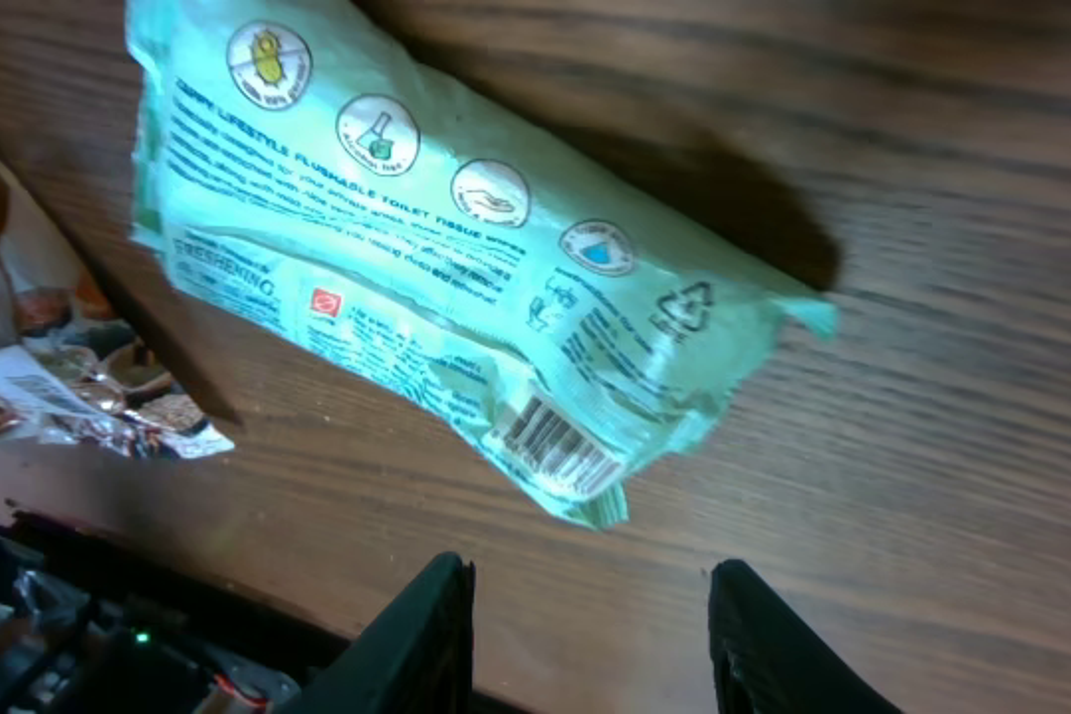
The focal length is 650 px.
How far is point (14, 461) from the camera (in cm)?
35.9
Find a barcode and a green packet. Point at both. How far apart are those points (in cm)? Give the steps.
Barcode: pixel (558, 441), depth ≈ 12.6 cm
Green packet: pixel (457, 298), depth ≈ 11.2 cm
Difference across the image ≈ 3.1 cm
Depth difference = 12.6 − 11.2 = 1.4 cm
Distance = √(difference across the image² + depth difference²) = √(3.1² + 1.4²) = 3.4 cm
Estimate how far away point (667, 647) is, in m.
0.23
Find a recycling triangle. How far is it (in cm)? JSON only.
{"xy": [687, 308], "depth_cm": 10.1}
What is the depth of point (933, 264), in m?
0.11
